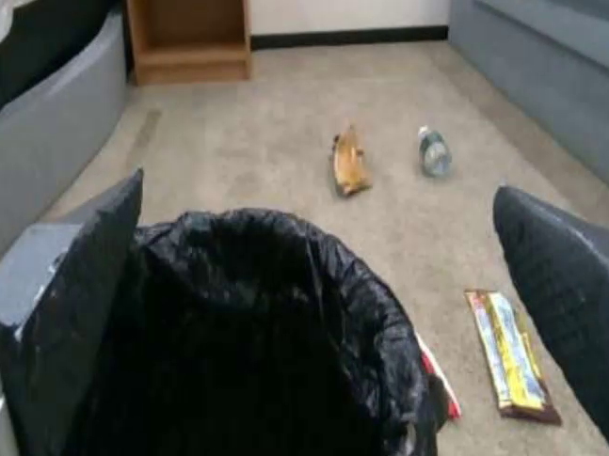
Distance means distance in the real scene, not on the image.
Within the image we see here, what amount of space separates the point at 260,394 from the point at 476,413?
13.12 inches

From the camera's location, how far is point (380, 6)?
72.86 inches

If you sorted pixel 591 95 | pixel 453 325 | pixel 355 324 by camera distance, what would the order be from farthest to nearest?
1. pixel 591 95
2. pixel 453 325
3. pixel 355 324

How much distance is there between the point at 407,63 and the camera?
5.574 ft

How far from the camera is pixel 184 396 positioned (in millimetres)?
417

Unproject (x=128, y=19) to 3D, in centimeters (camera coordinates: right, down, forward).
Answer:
(-58.7, -52.3, 147.7)

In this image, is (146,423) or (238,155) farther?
(238,155)

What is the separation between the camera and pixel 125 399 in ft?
1.232

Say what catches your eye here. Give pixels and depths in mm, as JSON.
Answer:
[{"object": "bin", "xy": [373, 303], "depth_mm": 325}]

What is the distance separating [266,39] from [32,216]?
115.9cm

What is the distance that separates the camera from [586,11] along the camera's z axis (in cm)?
101.8

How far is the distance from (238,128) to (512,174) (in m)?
0.707

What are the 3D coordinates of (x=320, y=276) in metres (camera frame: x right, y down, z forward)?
(0.013, 0.029, 0.372)

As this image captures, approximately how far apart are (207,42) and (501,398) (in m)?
1.366

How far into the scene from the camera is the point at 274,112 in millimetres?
1361

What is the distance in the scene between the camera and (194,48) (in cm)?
160.2

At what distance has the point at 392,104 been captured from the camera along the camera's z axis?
55.21 inches
